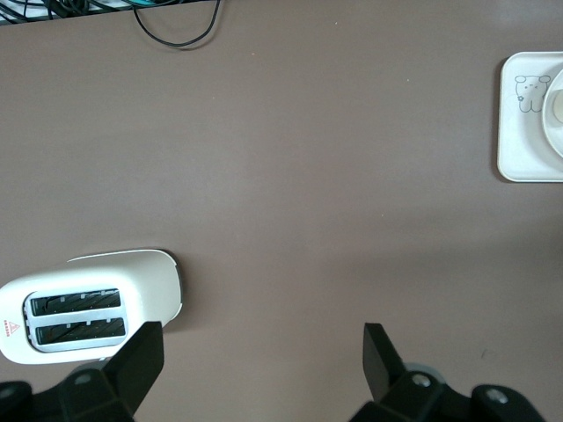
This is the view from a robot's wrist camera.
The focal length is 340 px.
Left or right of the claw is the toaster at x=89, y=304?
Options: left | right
left
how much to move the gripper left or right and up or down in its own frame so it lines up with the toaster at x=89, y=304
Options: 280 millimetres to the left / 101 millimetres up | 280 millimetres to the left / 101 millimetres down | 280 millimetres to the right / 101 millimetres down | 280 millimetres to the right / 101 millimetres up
280 millimetres to the left / 101 millimetres down
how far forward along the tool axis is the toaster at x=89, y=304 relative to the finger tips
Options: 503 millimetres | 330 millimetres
330 millimetres
